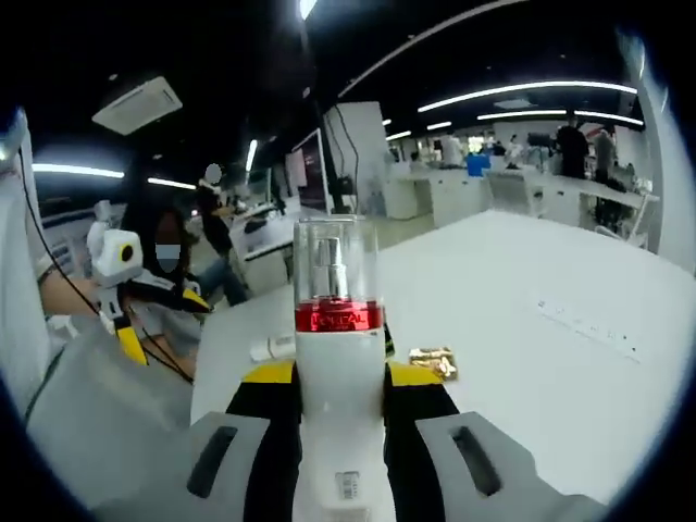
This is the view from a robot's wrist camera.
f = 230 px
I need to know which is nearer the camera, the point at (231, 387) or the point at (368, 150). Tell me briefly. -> The closer one is the point at (231, 387).
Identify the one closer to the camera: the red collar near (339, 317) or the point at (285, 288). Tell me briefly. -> The red collar near (339, 317), by the look of it.
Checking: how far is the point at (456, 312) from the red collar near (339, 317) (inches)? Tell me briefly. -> About 13.4 in.
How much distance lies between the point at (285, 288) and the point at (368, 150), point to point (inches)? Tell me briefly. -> They're about 165.4 in apart.
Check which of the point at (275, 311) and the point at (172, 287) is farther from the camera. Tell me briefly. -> The point at (275, 311) is farther.
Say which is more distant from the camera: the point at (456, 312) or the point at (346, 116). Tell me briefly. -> The point at (346, 116), it's more distant.
